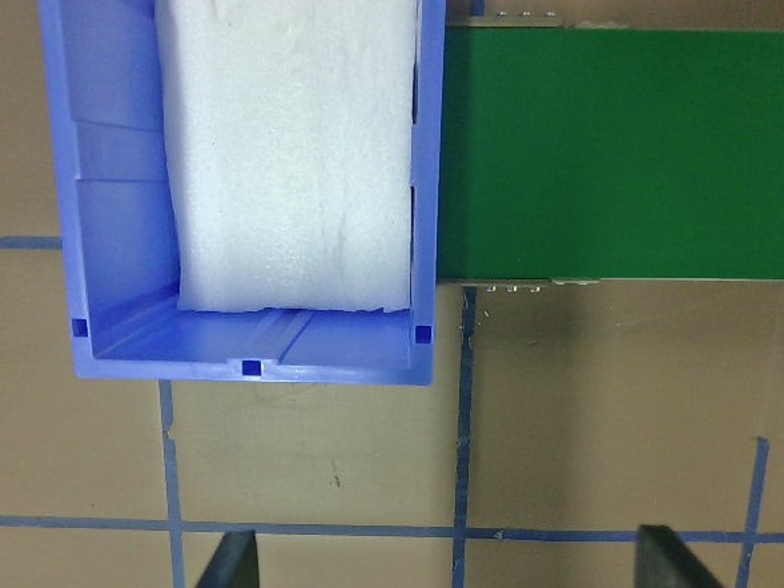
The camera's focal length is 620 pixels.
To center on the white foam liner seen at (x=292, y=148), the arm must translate left.
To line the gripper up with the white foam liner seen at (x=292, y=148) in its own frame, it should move 83 millimeters left and 145 millimeters up.
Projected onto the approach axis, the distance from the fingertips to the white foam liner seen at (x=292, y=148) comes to 276 millimeters.
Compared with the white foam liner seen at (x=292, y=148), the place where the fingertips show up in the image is lower.
